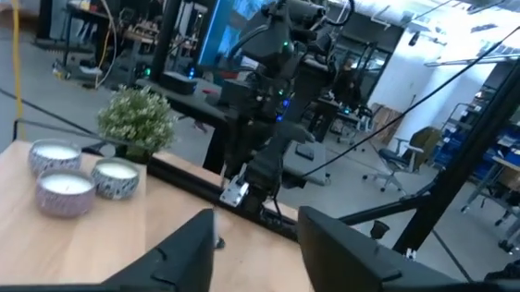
Is the candle stick holder @ (x=64, y=195) right of the gripper or left of it? Tell me briefly. -> That's left.
Along the tool's pointing axis, how far past the tip is the candle stick holder @ (x=64, y=195)? Tell me briefly. -> The candle stick holder @ (x=64, y=195): 7.4 inches.
